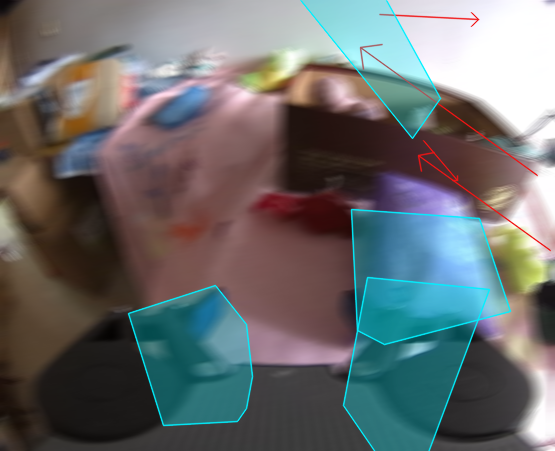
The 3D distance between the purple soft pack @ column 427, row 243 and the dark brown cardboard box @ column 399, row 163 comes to 9.9 cm.
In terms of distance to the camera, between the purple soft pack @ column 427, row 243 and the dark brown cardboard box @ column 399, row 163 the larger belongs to the dark brown cardboard box.
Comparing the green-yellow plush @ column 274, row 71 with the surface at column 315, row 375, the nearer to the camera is the surface at column 315, row 375.
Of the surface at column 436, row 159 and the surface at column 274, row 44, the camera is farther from the surface at column 274, row 44.
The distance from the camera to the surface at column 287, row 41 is 58.7 cm.
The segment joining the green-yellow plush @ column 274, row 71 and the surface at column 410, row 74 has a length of 37.8 cm.
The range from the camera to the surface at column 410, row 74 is 55.7 cm.
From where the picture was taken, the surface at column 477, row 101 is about 52.5 cm away.
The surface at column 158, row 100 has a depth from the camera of 52.4 cm.
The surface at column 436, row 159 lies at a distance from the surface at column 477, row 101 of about 60.0 cm.
